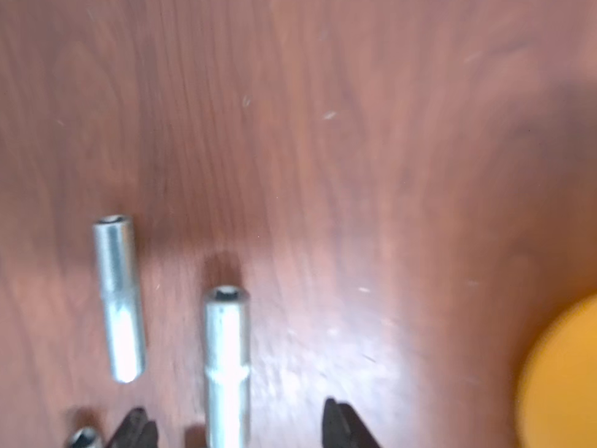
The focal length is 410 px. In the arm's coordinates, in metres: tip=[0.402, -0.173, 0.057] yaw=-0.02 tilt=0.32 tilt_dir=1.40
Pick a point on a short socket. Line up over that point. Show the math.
Short socket: at (226, 310)
Spot straight below the gripper: (242, 338)
Error right in the image ≈ -0.005 m
Error up in the image ≈ 0.008 m
Image right, in the arm's axes = (cos(yaw), sin(yaw)) = (cos(-0.02), sin(-0.02)) = (1.000, -0.020)
Image up, in the arm's axes = (-sin(yaw), cos(yaw)) = (0.020, 1.000)
Move = error right × image right + error up × image up = -0.005 × (1.000, -0.020) + 0.008 × (0.020, 1.000) = (-0.005, 0.008) m
Target = tip + move = (0.402, -0.173) + (-0.005, 0.008) = (0.397, -0.165) m
Distance to move = √((-0.005)² + 0.008²) = 0.009 m
Lined up before the move (within 0.02 m)? 0.009 < 0.02, so yes
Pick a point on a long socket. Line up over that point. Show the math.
Long socket: at (115, 228)
Spot straight below the gripper: (242, 338)
Error right in the image ≈ -0.037 m
Error up in the image ≈ 0.032 m
Image right, in the arm's axes = (cos(yaw), sin(yaw)) = (cos(-0.02), sin(-0.02)) = (1.000, -0.020)
Image up, in the arm's axes = (-sin(yaw), cos(yaw)) = (0.020, 1.000)
Move = error right × image right + error up × image up = -0.037 × (1.000, -0.020) + 0.032 × (0.020, 1.000) = (-0.036, 0.033) m
Target = tip + move = (0.402, -0.173) + (-0.036, 0.033) = (0.366, -0.140) m
Distance to move = √((-0.036)² + 0.033²) = 0.049 m
Lined up before the move (within 0.02 m)? 0.049 ≥ 0.02, so no
